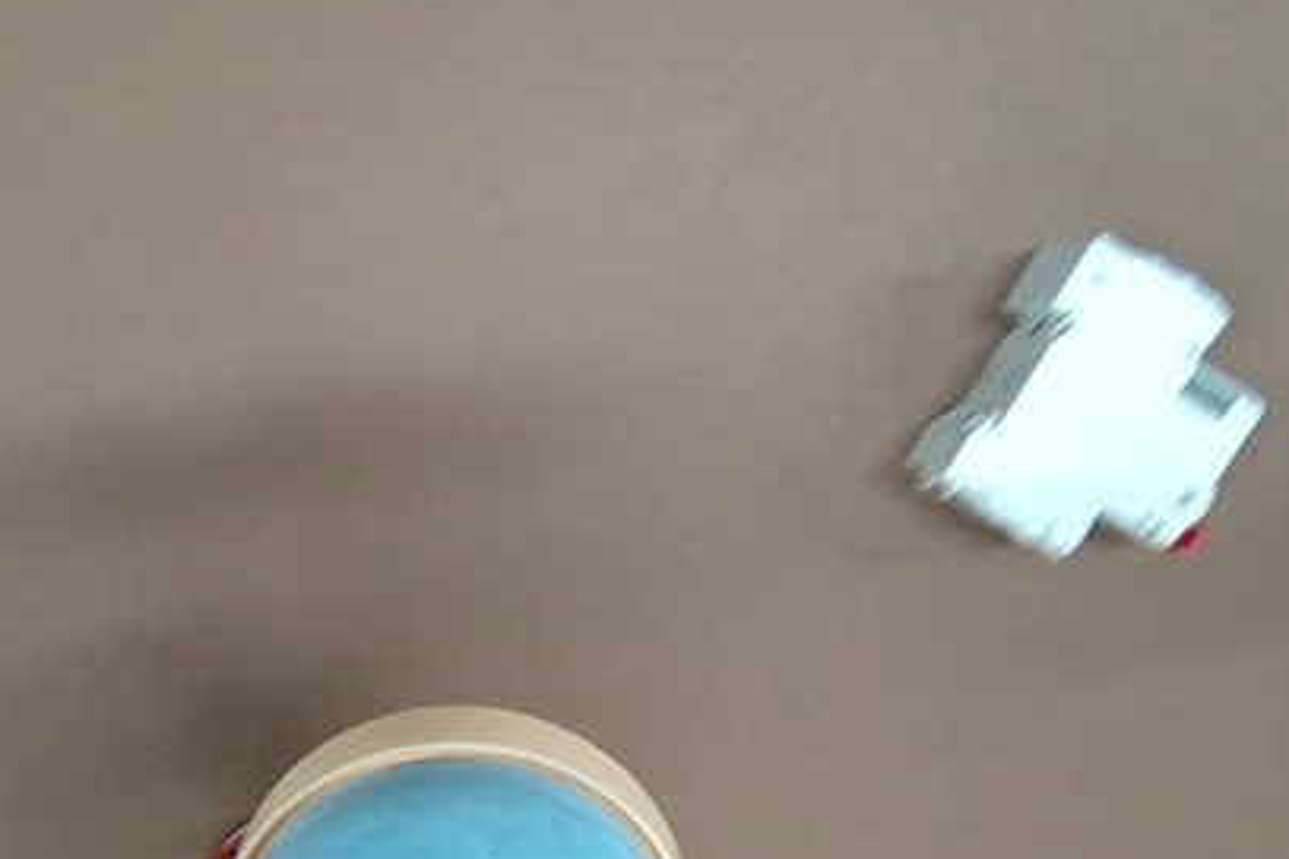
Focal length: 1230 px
the white circuit breaker range from camera:
32 centimetres.
the white circuit breaker real width:
7 centimetres.
